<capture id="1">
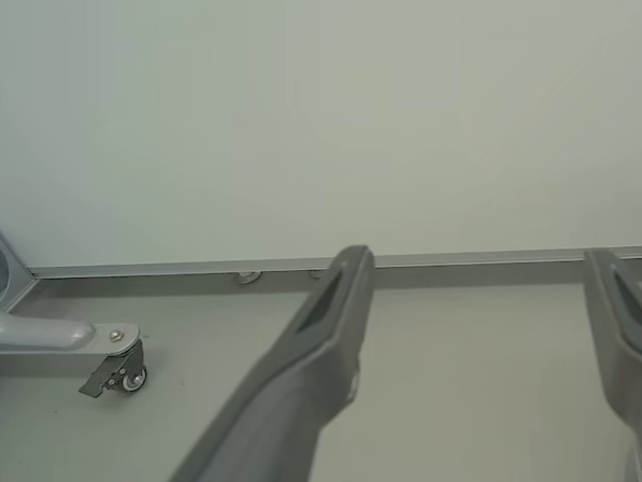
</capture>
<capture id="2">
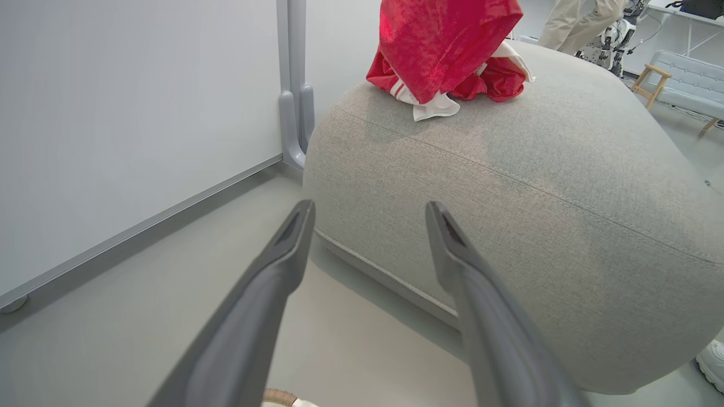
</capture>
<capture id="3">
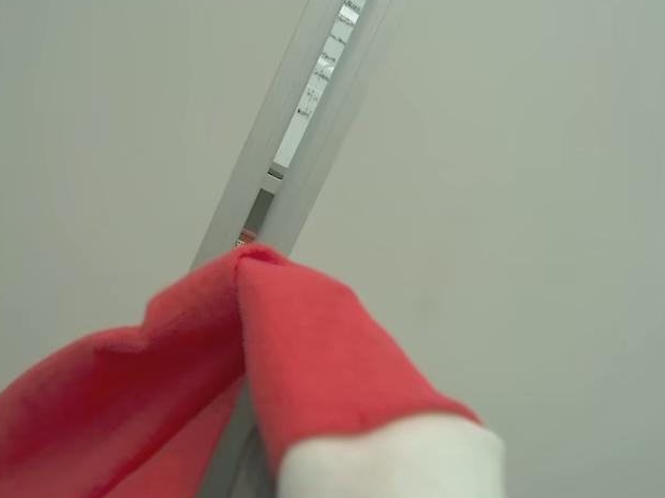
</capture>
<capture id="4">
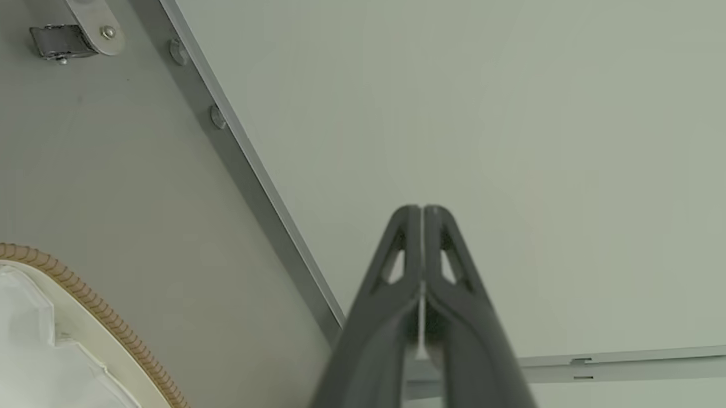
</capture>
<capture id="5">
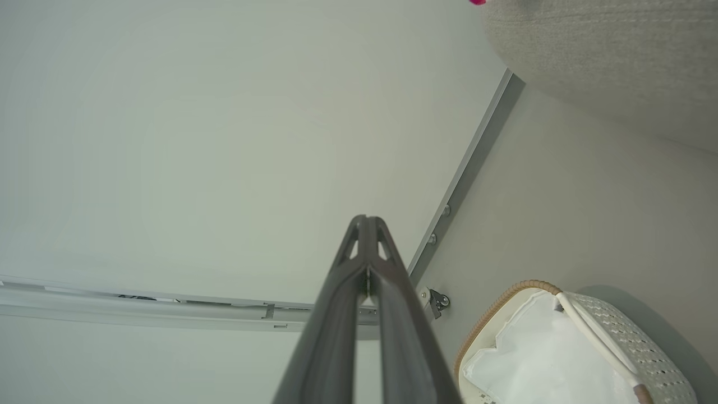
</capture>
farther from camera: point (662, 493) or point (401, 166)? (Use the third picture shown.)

Point (662, 493)

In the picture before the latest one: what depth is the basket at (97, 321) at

41.3 cm

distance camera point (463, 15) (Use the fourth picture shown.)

55.0 cm

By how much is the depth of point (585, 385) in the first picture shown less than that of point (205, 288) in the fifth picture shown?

25.2 cm

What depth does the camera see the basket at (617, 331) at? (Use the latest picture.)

30.5 cm

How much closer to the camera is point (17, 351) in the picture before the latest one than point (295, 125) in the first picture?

19.1 cm

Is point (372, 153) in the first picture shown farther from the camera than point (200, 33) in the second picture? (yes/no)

Yes

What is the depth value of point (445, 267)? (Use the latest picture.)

83.3 cm

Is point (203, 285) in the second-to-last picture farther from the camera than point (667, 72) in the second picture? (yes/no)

No

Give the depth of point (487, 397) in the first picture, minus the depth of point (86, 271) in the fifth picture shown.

-11.6 cm

